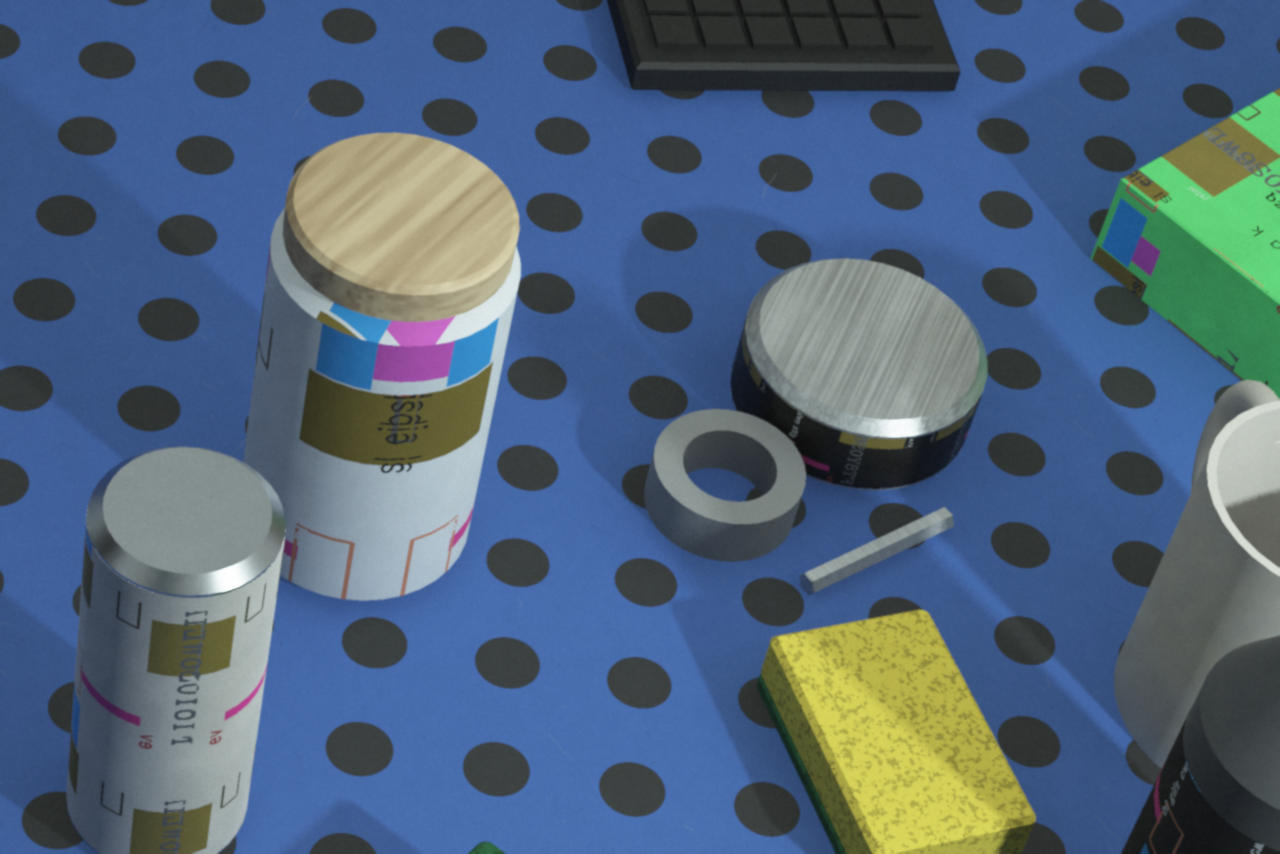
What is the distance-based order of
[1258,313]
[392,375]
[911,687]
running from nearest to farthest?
1. [392,375]
2. [911,687]
3. [1258,313]

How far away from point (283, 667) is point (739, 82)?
33.8cm

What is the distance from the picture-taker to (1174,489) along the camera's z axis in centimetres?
111.0

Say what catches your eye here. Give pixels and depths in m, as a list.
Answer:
- jar (381,359): 0.925 m
- can (172,651): 0.850 m

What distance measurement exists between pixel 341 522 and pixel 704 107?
29.8cm

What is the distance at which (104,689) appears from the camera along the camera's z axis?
2.861 feet

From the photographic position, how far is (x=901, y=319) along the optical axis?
109.4 centimetres

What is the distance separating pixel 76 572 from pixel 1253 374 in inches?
16.96

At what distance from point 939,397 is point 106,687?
32.8cm

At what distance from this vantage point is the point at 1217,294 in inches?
45.05

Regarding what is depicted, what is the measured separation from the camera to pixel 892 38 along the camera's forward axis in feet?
4.032

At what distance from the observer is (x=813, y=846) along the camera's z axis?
977mm

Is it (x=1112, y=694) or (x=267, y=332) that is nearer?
(x=267, y=332)

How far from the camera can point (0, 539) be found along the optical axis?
1.004 metres

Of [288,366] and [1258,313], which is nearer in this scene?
[288,366]

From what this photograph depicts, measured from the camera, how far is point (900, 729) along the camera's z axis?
0.981 meters

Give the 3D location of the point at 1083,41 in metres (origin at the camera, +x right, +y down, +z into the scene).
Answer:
(0.178, -0.155, 1.276)

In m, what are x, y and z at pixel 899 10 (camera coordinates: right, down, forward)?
(0.101, -0.163, 1.241)
